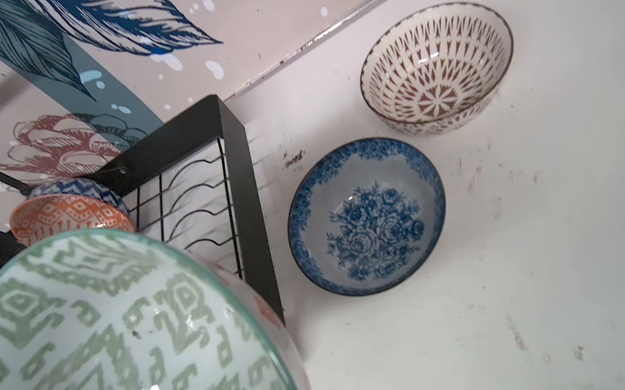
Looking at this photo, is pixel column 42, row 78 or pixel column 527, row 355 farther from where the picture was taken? pixel column 42, row 78
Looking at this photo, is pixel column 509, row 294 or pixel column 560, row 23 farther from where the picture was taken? pixel column 560, row 23
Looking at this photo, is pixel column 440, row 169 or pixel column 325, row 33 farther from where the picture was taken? pixel column 325, row 33
